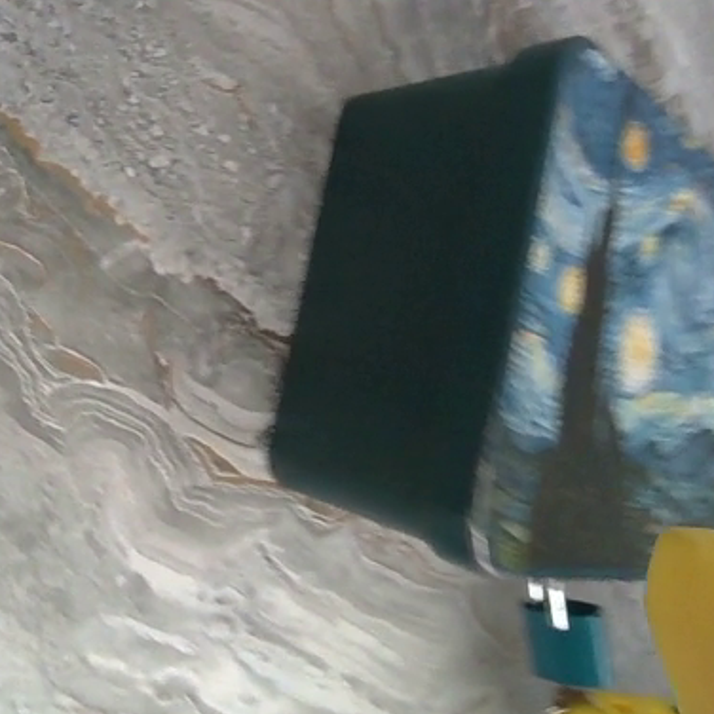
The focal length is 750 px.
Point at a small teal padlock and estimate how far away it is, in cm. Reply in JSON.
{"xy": [566, 631], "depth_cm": 23.6}
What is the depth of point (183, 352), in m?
0.198
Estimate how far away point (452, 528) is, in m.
0.162
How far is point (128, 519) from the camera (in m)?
0.190
